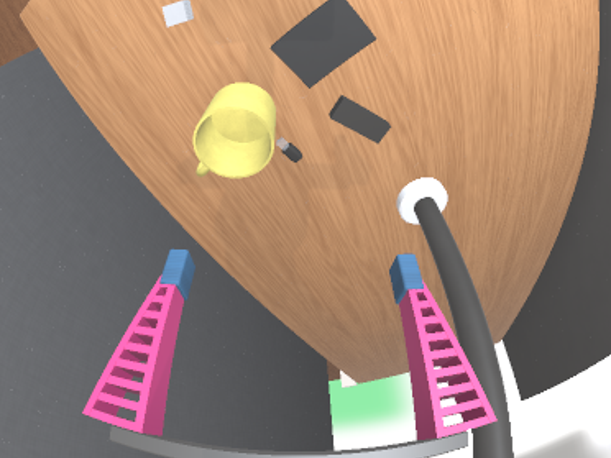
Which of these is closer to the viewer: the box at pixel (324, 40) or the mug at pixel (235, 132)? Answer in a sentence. Of the box at pixel (324, 40) and the mug at pixel (235, 132), the camera is closer to the box.
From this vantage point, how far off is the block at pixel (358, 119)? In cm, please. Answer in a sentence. In camera coordinates, the block at pixel (358, 119) has a depth of 34.4 cm.
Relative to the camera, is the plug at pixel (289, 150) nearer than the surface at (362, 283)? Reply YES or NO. YES
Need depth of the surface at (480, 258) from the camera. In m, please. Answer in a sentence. The camera sees the surface at (480, 258) at a depth of 0.621 m.
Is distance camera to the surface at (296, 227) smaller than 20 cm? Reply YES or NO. NO
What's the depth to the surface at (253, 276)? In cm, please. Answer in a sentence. In this image, the depth of the surface at (253, 276) is roughly 60.6 cm.
